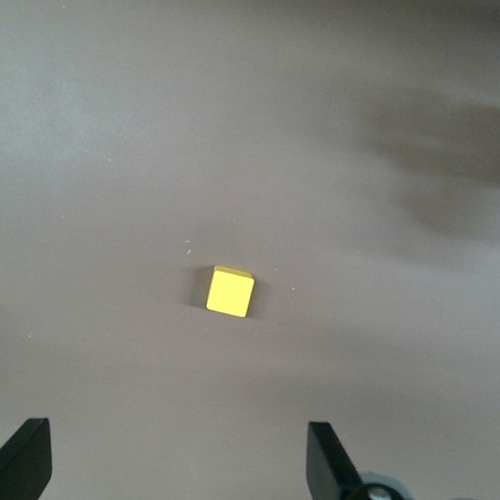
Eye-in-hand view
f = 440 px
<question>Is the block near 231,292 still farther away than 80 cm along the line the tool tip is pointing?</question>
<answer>Nope.</answer>
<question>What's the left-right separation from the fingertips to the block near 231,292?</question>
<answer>It comes to 3.8 cm to the right.</answer>
